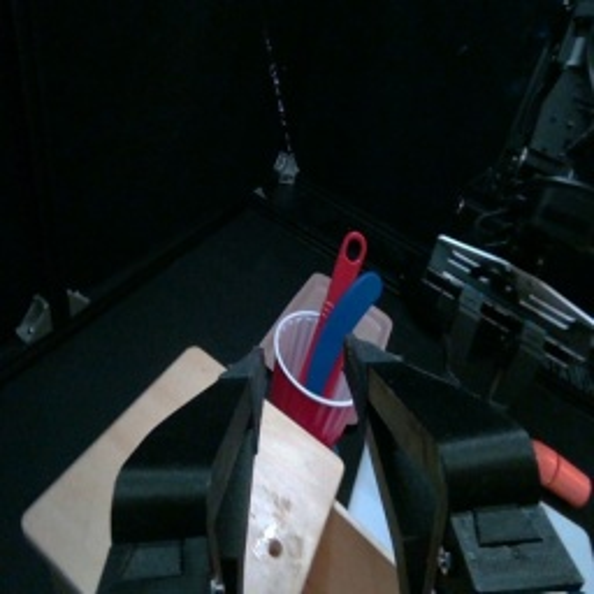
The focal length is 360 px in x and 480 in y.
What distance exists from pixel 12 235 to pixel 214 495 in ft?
1.417

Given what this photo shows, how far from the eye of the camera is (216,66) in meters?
0.574

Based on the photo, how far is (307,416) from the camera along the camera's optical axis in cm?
34.2

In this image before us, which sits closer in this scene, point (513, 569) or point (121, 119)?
point (513, 569)

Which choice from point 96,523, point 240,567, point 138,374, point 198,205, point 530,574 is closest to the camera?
point 530,574

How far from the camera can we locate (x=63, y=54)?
36.7 centimetres

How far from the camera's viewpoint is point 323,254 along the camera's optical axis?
74.1 cm

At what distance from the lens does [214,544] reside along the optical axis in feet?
0.241

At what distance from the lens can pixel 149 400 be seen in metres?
0.266

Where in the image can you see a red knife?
(349, 265)

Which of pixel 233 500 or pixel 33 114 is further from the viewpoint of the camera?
pixel 33 114

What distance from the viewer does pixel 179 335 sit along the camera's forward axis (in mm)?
496

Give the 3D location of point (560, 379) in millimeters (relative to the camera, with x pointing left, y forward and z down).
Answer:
(-478, 656, 106)

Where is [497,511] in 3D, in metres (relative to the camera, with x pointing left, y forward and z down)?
(-0.039, 0.071, 0.031)

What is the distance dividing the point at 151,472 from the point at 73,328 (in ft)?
1.495

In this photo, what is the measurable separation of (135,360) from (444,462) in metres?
0.444

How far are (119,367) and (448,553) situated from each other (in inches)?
17.44

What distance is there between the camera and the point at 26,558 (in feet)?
0.971
